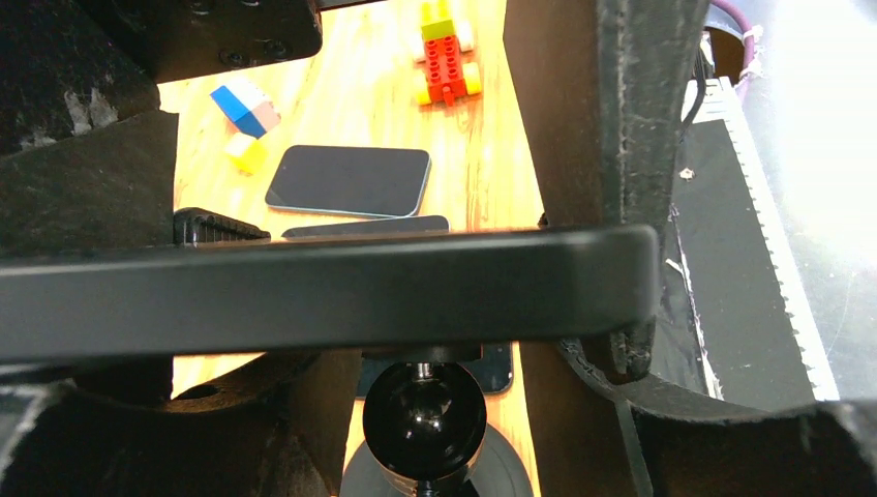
From this photo, how wide is the red block?
(A) 3.5cm (B) 16.9cm (C) 7.7cm
(A) 3.5cm
what depth is the phone near column 360, row 181 at
(A) 79.6cm (B) 39.4cm
(B) 39.4cm
